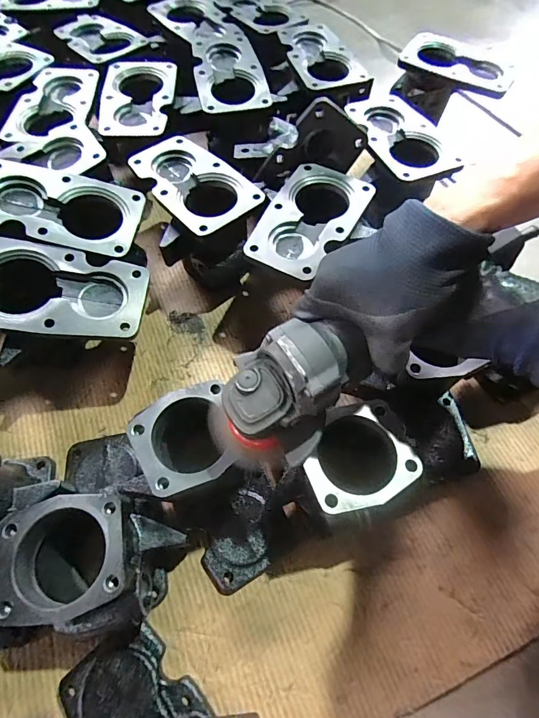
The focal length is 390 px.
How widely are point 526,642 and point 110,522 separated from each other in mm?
429

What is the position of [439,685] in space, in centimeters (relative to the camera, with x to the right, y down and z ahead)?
(16.6, 31.8, 37.9)

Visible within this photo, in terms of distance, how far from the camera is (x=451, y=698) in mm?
376

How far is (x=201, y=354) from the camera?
54.1 centimetres

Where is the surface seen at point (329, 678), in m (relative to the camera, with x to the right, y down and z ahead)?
(0.059, 0.313, 0.381)

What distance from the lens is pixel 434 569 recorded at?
425mm

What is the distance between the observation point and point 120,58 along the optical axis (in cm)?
63.6

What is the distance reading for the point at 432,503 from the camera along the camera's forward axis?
1.491 ft

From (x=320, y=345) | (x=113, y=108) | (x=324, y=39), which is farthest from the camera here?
(x=324, y=39)

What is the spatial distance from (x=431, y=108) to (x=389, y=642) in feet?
2.646

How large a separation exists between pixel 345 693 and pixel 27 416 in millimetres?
473

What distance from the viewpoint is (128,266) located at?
0.460m

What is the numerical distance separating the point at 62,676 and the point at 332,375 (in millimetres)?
395

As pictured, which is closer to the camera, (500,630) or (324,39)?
(500,630)

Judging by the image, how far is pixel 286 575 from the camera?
421 mm

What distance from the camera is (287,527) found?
43.8cm

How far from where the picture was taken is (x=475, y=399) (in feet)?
1.709

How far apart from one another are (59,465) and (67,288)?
210 mm

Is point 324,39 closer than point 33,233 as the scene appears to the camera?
No

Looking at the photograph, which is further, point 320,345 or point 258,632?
point 258,632

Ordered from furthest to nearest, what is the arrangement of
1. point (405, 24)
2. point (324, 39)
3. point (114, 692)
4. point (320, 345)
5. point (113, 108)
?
1. point (405, 24)
2. point (324, 39)
3. point (113, 108)
4. point (114, 692)
5. point (320, 345)

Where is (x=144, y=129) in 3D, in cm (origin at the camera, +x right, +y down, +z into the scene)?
(-18.3, -33.5, 56.7)

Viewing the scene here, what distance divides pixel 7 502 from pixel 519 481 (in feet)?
1.832
